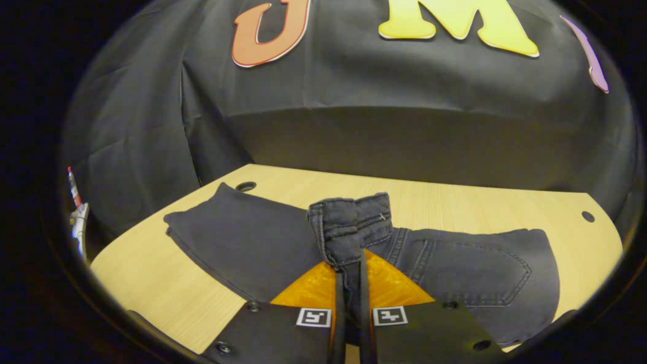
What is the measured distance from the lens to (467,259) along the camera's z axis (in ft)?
0.53

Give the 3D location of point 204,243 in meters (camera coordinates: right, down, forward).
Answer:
(-0.182, 0.106, 0.245)

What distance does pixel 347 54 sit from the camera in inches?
12.53

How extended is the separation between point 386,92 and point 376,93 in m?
0.02

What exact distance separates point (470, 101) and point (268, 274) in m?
0.45

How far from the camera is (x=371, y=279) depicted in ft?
0.32

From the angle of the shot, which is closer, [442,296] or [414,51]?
[442,296]

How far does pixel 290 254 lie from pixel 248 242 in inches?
2.82

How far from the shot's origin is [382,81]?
0.32 meters

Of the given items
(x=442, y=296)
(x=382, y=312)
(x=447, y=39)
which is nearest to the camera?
(x=382, y=312)

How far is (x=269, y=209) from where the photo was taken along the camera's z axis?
0.33m

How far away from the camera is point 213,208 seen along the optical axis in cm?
33.9

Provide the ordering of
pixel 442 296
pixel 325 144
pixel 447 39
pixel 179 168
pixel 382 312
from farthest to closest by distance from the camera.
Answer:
1. pixel 179 168
2. pixel 325 144
3. pixel 447 39
4. pixel 442 296
5. pixel 382 312

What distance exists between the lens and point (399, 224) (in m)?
0.29

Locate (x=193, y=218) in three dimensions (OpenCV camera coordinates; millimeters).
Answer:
(-245, 78, 306)

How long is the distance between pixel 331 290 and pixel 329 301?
0.036ft

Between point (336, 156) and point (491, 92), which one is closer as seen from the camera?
point (491, 92)

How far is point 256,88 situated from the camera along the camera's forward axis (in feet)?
1.42

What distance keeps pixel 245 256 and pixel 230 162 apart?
0.49 metres

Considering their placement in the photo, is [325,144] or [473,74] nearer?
[473,74]

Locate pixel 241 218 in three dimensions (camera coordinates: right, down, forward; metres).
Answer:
(-0.140, 0.070, 0.309)

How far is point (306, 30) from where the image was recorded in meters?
0.32

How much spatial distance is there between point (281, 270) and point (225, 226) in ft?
0.47
